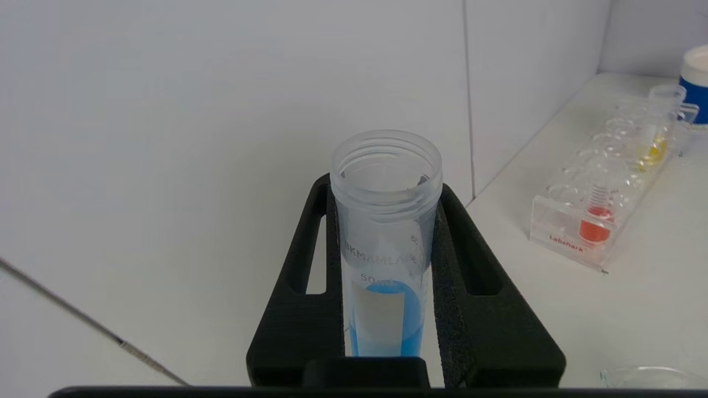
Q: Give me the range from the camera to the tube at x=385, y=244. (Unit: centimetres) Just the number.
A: 10.7
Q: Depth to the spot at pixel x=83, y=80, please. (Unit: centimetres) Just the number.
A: 18.1
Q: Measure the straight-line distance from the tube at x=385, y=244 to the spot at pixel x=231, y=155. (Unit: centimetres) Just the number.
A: 17.7
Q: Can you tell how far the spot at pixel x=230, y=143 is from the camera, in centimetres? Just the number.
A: 24.7
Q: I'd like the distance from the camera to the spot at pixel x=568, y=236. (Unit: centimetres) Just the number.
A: 40.3
